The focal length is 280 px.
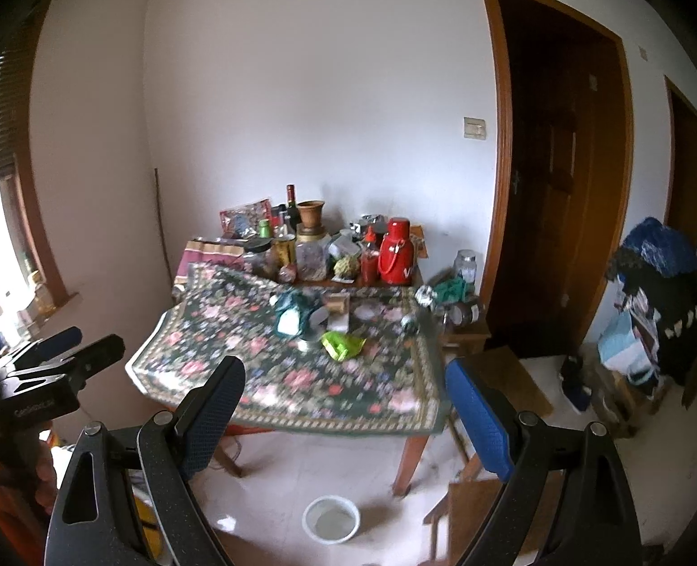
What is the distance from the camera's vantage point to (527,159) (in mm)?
1533

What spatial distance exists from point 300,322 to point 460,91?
0.974 metres

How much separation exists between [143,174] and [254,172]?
582 mm

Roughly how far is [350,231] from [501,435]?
101.3cm

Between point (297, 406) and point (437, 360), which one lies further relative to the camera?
point (437, 360)

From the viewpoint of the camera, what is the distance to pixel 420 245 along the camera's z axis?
104.4 centimetres

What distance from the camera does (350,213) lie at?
1.083 m

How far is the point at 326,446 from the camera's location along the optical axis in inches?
41.84

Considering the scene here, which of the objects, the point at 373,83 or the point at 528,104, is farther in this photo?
the point at 528,104

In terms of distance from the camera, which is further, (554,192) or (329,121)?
(554,192)

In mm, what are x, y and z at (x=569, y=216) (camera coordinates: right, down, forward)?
(1378, -422, 1284)

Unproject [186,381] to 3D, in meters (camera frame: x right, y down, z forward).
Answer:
(-0.355, 0.216, 0.504)

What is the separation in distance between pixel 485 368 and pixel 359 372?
0.556 m

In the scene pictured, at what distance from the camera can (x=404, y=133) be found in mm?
903

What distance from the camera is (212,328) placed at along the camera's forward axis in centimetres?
67.0

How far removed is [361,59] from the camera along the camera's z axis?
0.766 meters

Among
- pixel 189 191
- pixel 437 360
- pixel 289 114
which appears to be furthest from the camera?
pixel 189 191

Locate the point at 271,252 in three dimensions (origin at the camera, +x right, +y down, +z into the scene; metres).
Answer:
(-0.241, -0.097, 0.841)

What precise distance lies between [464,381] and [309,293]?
2.337 feet

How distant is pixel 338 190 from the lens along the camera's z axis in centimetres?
103.9

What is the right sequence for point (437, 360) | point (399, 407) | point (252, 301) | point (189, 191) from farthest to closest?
point (189, 191)
point (252, 301)
point (437, 360)
point (399, 407)

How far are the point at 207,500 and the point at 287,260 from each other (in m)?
1.067

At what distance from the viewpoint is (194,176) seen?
3.387 feet
